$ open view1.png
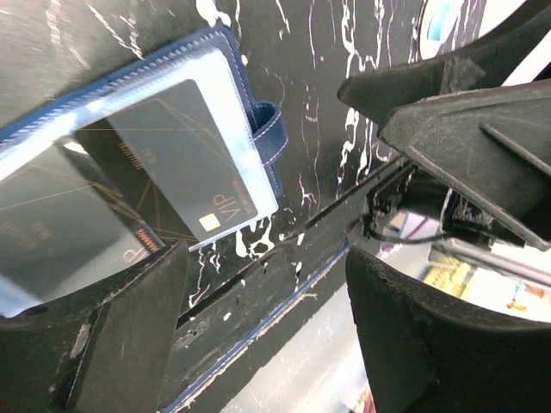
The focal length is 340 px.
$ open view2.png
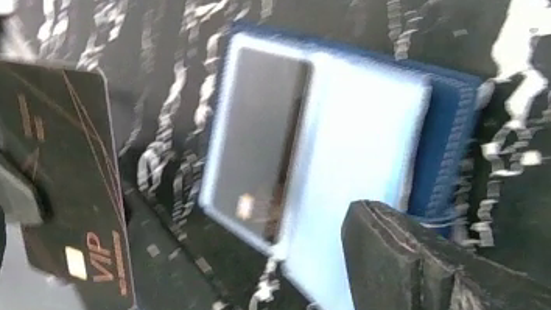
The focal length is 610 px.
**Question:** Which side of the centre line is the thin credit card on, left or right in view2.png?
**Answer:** left

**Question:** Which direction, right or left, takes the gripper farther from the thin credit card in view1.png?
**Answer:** right

